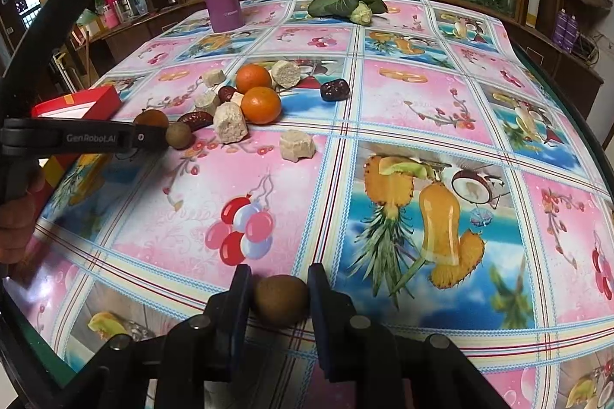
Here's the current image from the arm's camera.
Perspective aside, which is larger in reality, the kiwi at (178, 135) or the mandarin at (260, 105)? The mandarin.
How do I get the mandarin at (260, 105) to the location of the kiwi at (178, 135)? Answer in camera directions: left/right, up/down, forward/back. Measure in cm. Left 6.5 centimetres, then down 2.0 centimetres, then forward 0.4 centimetres.
In the image, does the mandarin at (260, 105) appear up or down from the purple flask at (231, 12)? Down.
Would getting the kiwi at (178, 135) to the purple flask at (231, 12) involve moving it closer to the camera or farther from the camera? Farther.
